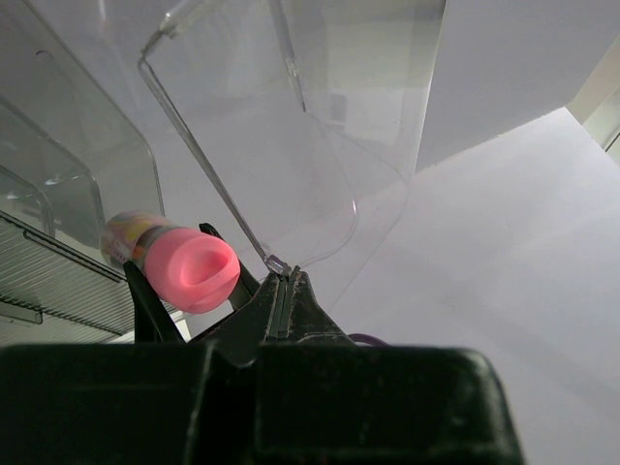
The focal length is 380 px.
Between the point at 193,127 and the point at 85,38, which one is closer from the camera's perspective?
the point at 85,38

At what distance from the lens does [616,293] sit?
0.678 metres

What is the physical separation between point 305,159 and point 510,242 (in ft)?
1.480

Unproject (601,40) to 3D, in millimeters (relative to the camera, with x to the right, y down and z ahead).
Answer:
(507, -333, 641)

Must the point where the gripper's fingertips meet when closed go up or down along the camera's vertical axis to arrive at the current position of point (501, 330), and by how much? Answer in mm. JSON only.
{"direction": "down", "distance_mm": 157}

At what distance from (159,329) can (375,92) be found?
0.432 m

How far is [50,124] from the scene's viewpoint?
1.000 feet

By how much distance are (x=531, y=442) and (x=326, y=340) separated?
2.437 feet

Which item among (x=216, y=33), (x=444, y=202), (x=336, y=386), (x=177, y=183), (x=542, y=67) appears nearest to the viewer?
(x=336, y=386)

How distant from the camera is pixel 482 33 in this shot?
532 millimetres

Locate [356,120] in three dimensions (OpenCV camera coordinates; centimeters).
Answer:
(7.7, -16.7, 54.8)

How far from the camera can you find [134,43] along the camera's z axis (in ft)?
0.994

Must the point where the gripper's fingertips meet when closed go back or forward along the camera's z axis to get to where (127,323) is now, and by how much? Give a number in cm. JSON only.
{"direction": "forward", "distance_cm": 14.9}

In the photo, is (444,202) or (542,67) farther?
(444,202)

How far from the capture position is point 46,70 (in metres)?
0.276

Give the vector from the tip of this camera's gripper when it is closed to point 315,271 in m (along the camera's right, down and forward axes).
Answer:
(0.032, 0.057, 0.640)

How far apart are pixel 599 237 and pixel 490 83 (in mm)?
364

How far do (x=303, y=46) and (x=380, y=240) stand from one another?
1.543ft

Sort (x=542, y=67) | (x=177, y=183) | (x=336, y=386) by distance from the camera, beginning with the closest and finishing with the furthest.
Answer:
(x=336, y=386), (x=177, y=183), (x=542, y=67)

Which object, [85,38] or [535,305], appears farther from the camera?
[535,305]

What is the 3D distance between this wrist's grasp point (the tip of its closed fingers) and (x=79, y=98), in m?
0.268

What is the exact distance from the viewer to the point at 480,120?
72.9cm

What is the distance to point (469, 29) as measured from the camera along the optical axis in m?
0.517

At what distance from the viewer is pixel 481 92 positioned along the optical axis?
0.655 m

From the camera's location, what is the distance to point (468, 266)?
0.741 m

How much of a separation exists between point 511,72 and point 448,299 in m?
0.416

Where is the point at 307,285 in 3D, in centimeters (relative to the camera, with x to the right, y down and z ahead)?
(0.2, 1.6, 12.6)
